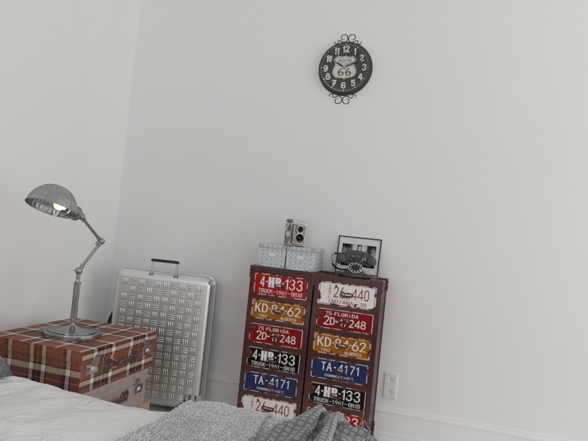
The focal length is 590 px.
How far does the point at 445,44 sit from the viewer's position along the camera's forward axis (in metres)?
3.41

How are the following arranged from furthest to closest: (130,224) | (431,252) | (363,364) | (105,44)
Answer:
(130,224), (105,44), (431,252), (363,364)

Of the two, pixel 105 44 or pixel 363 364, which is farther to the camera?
pixel 105 44

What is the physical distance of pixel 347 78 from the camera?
3523mm

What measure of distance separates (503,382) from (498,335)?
0.25m

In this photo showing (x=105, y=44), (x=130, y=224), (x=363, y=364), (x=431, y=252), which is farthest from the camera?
(x=130, y=224)

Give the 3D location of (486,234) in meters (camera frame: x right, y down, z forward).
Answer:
(1.07, 0.08, 3.31)

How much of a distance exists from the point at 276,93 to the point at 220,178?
2.09ft

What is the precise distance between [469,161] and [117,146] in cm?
221

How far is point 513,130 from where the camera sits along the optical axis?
10.8ft

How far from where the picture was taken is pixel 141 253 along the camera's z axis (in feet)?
12.7

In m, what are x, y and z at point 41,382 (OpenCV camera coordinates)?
(-1.09, 0.70, 2.53)

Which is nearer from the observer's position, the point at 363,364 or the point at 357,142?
the point at 363,364

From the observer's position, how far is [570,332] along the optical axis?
318 centimetres

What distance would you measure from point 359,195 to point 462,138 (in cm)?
66

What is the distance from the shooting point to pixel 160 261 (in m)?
3.50

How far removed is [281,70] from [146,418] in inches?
96.3

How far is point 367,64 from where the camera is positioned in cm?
349

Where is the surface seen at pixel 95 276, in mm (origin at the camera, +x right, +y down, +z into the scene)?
(-1269, 360, 3748)

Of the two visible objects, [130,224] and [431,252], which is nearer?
[431,252]

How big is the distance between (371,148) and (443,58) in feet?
2.15

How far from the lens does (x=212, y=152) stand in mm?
3761

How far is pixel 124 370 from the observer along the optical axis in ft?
9.28
